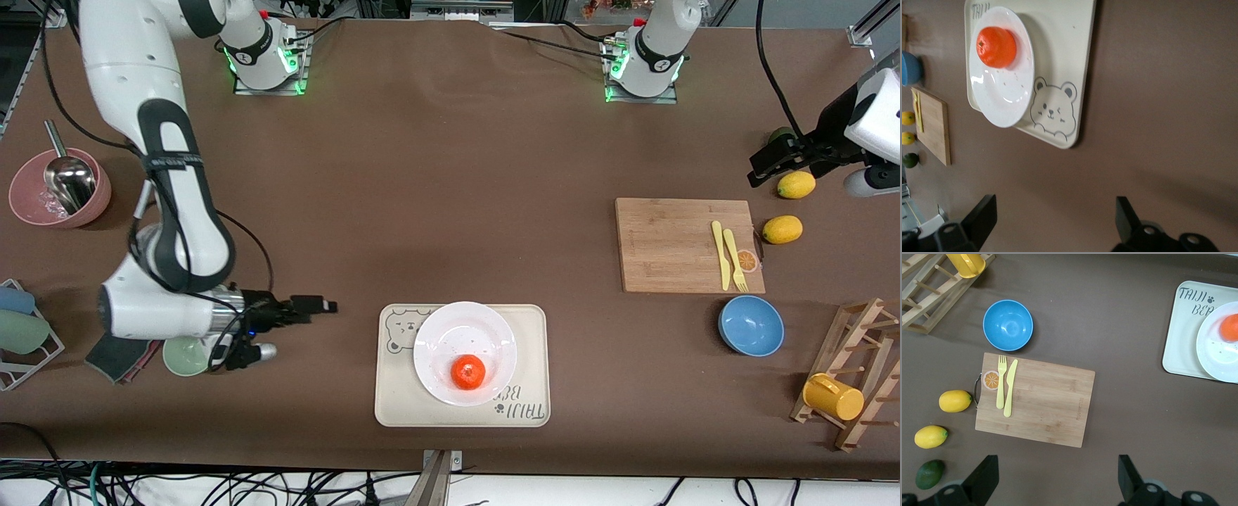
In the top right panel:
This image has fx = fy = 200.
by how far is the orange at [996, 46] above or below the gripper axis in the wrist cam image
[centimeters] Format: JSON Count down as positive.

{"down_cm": -17.8}

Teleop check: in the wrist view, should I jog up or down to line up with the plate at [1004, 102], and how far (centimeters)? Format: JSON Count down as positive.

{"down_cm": -8.0}

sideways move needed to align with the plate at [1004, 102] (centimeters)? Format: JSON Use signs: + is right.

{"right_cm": -13.5}

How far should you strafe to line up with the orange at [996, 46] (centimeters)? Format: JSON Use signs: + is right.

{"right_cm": -11.8}

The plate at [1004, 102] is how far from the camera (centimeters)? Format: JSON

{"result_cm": 45.3}

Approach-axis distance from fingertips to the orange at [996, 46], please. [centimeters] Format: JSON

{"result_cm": 21.4}

